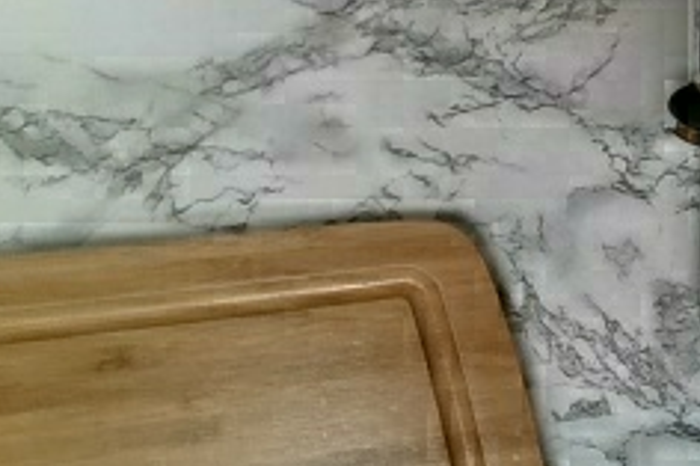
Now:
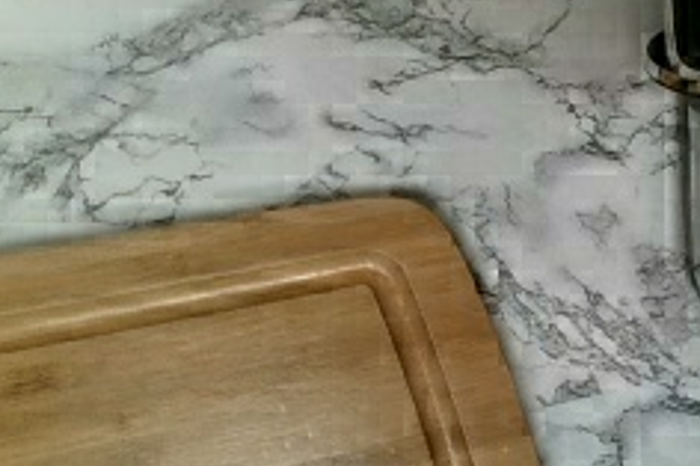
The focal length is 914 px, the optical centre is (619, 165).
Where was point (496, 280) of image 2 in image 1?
[523, 302]
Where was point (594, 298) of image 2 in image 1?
[612, 325]
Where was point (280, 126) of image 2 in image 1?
[345, 148]
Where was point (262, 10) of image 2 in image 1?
[339, 44]
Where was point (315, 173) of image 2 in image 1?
[372, 193]
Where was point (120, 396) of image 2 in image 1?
[187, 377]
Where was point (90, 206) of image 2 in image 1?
[176, 209]
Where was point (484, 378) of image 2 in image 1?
[503, 390]
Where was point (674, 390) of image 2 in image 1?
[680, 417]
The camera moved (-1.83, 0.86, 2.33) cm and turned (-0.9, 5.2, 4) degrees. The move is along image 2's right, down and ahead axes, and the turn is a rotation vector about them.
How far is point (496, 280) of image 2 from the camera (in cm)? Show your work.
Match in image 1: (523, 302)
Lens distortion: small
Corrected for the turn = (523, 302) rotated by (0.9, -5.2, -4) degrees = (448, 298)
Parallax in x = 448 - 496 = -48 px
Pixels from centre = 448 - 619 = -171 px
Depth = (focal length * move right - pixels from centre * move ahead) / parallax = (914 * (-1.83) - (-171) * 2.33) / (-48) = (-1672.62 - (-398.43)) / (-48) = -1274.19 / (-48) = 26.5 cm
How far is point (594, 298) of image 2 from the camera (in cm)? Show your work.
Match in image 1: (612, 325)
Lens distortion: small
Corrected for the turn = (612, 325) rotated by (0.9, -5.2, -4) degrees = (540, 314)
Parallax in x = 540 - 594 = -54 px
Pixels from centre = 540 - 619 = -79 px
Depth = (focal length * move right - pixels from centre * move ahead) / parallax = (914 * (-1.83) - (-79) * 2.33) / (-54) = (-1672.62 - (-184.07)) / (-54) = -1488.55 / (-54) = 27.6 cm
